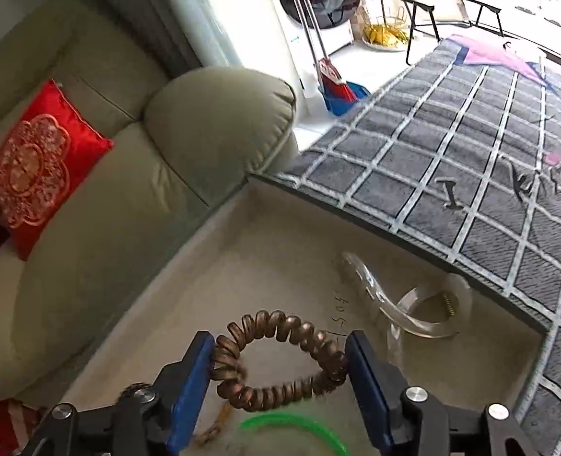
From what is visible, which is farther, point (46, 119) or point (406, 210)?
point (46, 119)

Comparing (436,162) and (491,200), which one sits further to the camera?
(436,162)

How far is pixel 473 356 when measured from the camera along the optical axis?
0.387ft

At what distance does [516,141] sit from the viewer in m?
0.197

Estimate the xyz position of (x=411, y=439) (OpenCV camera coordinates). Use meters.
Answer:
(0.035, 0.054, 0.056)

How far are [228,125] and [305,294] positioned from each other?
34.7cm

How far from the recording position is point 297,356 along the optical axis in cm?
14.9

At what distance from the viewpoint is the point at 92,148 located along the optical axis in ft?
2.018

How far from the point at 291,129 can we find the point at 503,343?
42.9cm

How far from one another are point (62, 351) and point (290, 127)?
582 millimetres

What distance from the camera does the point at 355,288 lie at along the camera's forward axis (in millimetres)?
162

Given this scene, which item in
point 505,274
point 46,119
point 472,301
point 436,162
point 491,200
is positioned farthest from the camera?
point 46,119

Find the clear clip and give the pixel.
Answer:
(397, 311)

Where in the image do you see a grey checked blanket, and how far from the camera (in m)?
(502, 167), 0.186 m

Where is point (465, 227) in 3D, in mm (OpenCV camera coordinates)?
(122, -4, 168)

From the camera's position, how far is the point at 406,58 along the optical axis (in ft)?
4.188

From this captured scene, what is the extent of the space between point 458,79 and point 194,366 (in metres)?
0.372

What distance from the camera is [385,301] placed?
0.125 metres

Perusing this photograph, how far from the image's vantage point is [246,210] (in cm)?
20.6

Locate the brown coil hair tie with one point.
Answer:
(280, 370)
